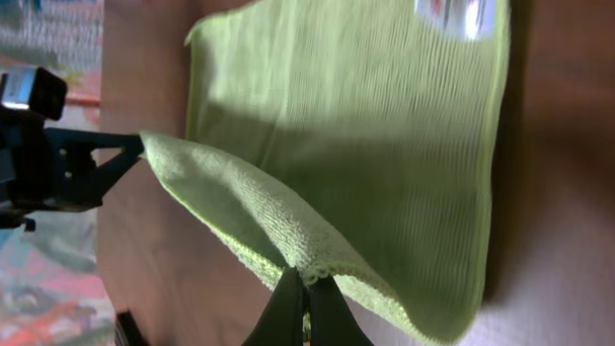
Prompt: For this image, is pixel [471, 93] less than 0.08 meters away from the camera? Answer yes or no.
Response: no

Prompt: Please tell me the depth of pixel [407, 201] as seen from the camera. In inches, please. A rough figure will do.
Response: 6 inches

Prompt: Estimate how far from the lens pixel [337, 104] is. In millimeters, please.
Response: 192 millimeters

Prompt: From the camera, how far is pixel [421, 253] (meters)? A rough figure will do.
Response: 0.15 meters

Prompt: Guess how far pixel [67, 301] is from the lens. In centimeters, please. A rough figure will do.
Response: 108 centimeters

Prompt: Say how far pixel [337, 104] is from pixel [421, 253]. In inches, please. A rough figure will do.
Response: 4 inches

